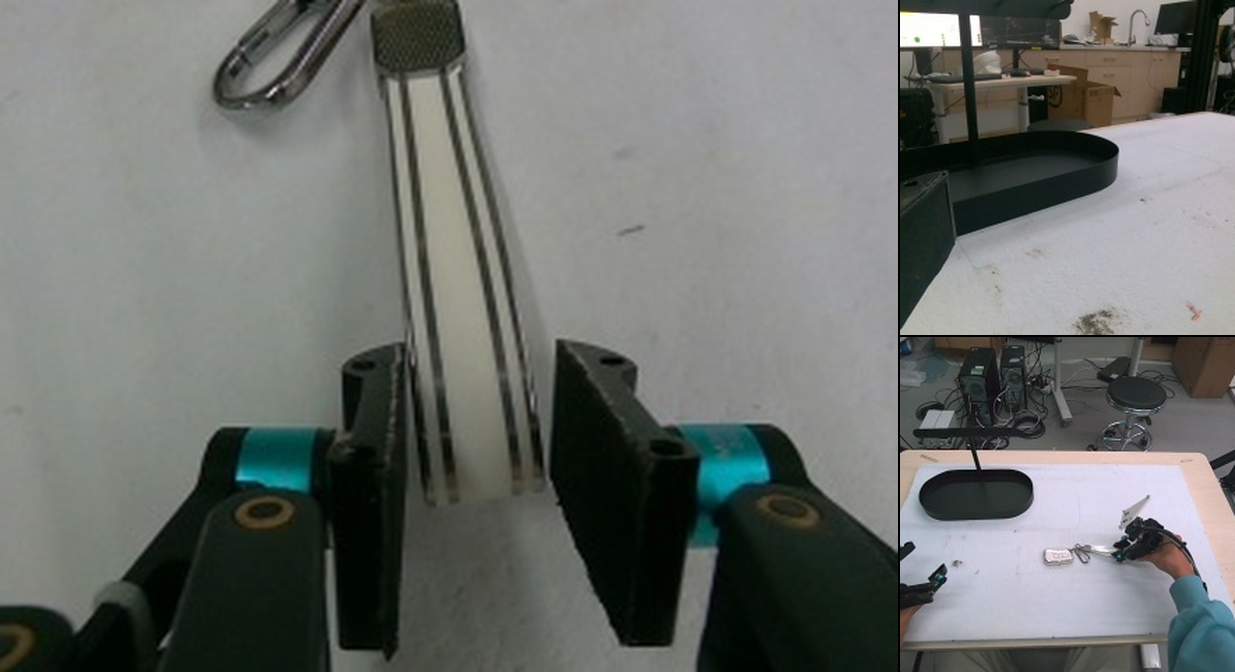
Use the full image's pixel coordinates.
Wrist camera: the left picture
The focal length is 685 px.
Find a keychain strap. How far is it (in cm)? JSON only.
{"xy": [459, 344], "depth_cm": 9.0}
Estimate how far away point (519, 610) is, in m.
0.108
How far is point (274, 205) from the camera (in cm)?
12.5
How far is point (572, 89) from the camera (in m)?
0.127
